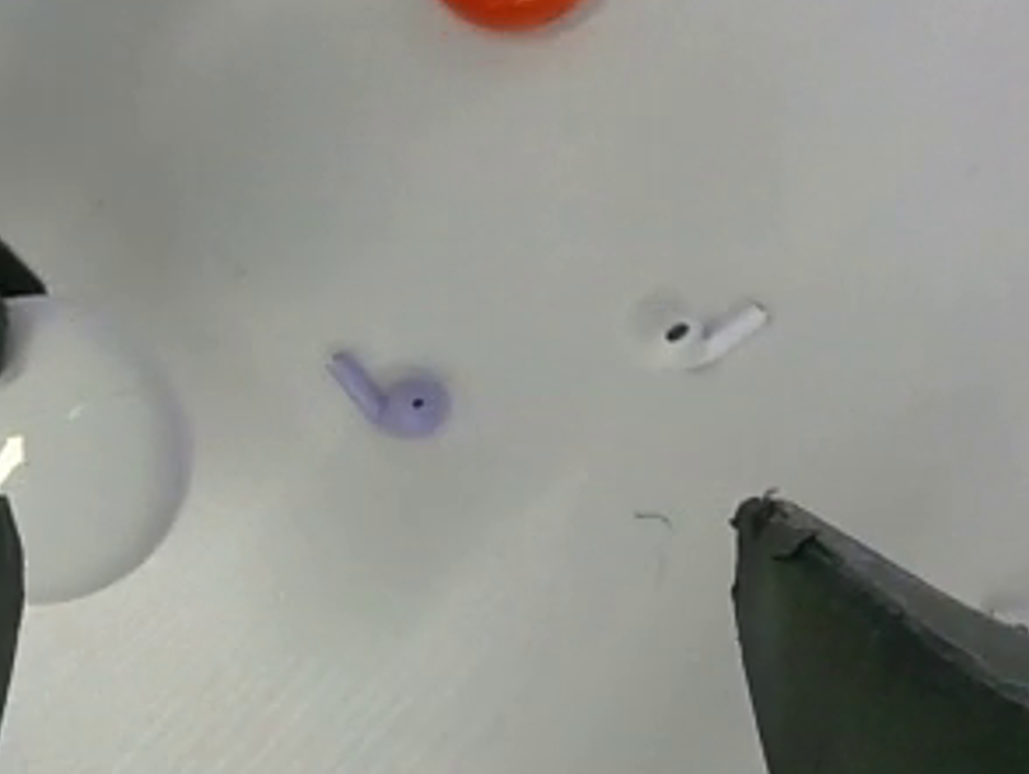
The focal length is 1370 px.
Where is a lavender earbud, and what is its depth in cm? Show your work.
Location: (411, 404)
Opposite edges: (338, 384), (445, 414)
Span in pixels = √((445 − 338)² + (414 − 384)²) = 111 px
Physical span ≈ 2.9 cm
Distance from the camera = focal length × physical span / span in pixels = 1370 × 2.9 / 111 = 35.8 cm
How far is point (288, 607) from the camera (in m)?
0.350
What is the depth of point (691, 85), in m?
0.360
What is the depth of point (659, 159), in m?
0.358
